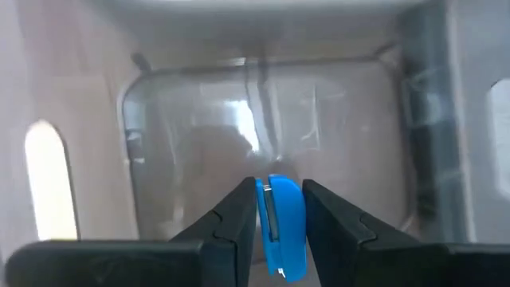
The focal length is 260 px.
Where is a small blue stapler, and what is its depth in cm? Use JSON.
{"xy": [283, 227], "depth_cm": 9.3}
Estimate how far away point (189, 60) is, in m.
0.151
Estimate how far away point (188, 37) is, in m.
0.151
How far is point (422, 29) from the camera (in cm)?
15.2
